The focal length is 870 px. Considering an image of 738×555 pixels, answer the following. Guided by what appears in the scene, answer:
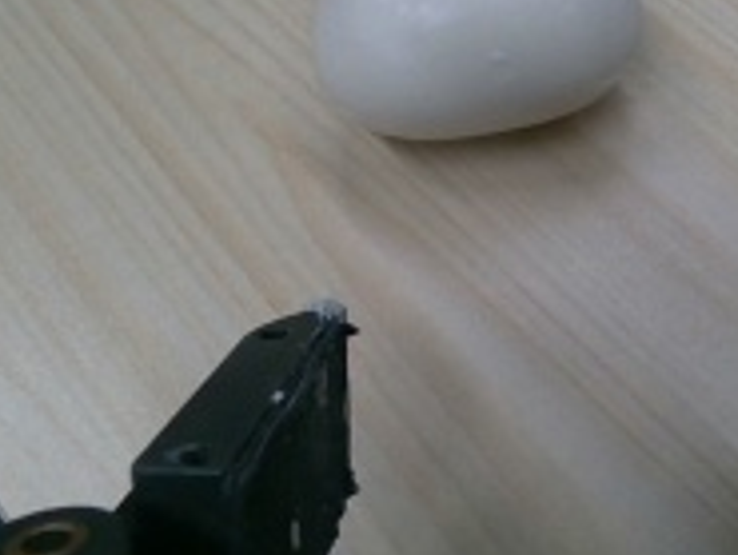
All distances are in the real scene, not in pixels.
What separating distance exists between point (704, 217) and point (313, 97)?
71 millimetres

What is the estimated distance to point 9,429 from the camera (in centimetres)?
14.2

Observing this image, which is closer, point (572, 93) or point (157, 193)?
point (572, 93)

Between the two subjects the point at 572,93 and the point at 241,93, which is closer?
the point at 572,93

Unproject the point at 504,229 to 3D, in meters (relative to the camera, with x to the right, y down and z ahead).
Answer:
(0.023, -0.008, 0.141)

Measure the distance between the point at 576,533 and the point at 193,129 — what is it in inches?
3.74

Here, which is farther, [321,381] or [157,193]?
[157,193]

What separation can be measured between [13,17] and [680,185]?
0.129 meters

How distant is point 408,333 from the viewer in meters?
0.137

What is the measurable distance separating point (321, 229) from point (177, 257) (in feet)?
0.079

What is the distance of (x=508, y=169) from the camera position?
14.6 cm

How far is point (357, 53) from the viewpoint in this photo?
0.430 ft

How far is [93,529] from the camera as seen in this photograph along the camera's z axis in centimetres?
6.9

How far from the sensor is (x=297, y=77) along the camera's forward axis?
16.1 cm

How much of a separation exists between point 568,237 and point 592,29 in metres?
0.033

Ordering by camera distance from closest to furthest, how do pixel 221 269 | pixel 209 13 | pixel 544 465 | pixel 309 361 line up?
pixel 309 361 < pixel 544 465 < pixel 221 269 < pixel 209 13

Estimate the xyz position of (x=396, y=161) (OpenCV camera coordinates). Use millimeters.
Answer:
(5, -20, 150)

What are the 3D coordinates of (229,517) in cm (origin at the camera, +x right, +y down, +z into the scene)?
(-1.0, 1.8, 6.8)

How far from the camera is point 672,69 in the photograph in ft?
0.486

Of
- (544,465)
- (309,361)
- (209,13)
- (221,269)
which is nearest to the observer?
(309,361)

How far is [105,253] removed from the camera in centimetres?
15.3

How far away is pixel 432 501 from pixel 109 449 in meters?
0.050

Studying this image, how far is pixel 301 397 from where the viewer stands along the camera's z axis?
8.3cm
